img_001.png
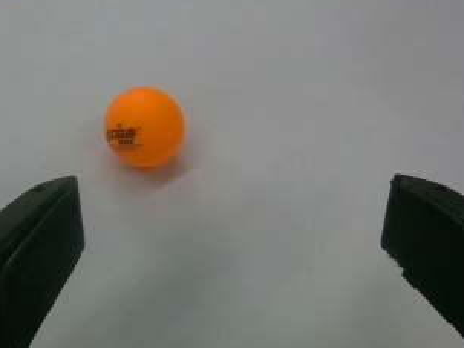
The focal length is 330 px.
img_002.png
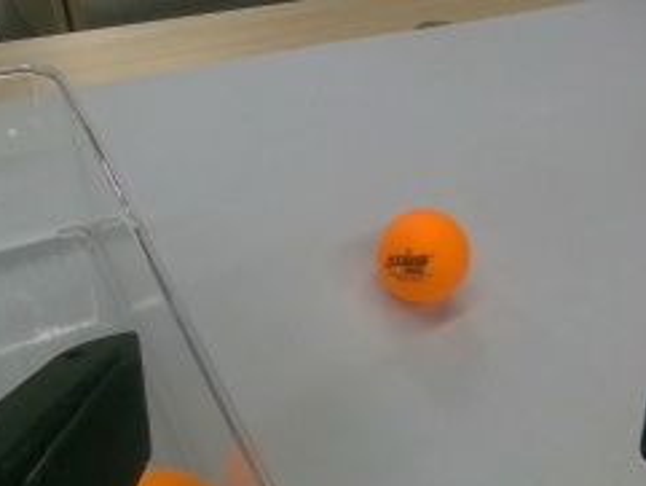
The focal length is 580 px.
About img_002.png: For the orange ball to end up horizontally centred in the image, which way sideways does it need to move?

left

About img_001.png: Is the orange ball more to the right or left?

left

